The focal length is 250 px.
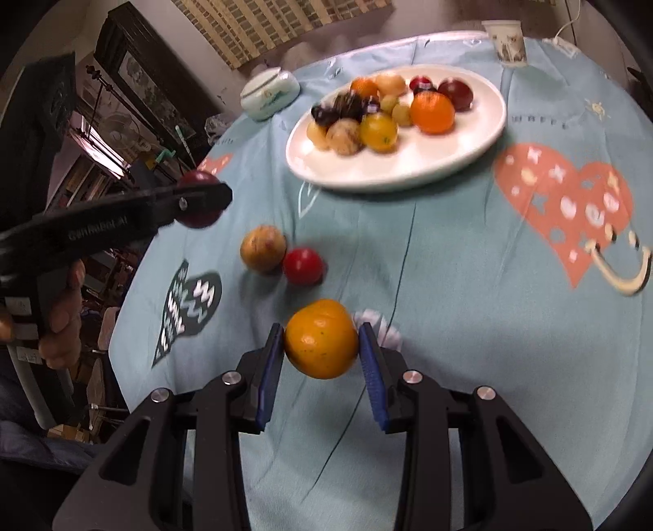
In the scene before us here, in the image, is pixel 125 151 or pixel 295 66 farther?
pixel 125 151

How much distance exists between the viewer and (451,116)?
0.184 m

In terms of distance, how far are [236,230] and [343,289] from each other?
0.569 ft

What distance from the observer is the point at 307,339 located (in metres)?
0.105

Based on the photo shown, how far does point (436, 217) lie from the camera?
6.84 inches

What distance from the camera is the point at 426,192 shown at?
0.609 feet

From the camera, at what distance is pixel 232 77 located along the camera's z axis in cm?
110.0

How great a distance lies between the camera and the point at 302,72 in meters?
0.560

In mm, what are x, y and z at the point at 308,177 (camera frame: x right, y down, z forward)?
(-13, -81, 218)

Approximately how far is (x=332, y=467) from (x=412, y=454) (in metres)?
0.119

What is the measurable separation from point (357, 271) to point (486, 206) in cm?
11.3

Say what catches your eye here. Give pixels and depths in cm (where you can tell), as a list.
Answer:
- small red fruit (303,265): 19.2 cm
- plate (392,171)
- tan fruit (263,248): 21.4 cm

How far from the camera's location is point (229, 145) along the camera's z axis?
0.472 meters

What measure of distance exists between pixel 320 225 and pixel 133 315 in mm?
387

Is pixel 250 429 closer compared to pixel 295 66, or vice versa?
pixel 250 429

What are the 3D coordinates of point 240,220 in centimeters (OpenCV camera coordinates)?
(-10.5, -5.8, 30.2)

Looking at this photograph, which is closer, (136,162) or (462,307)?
(462,307)

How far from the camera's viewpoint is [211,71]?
1.072 m
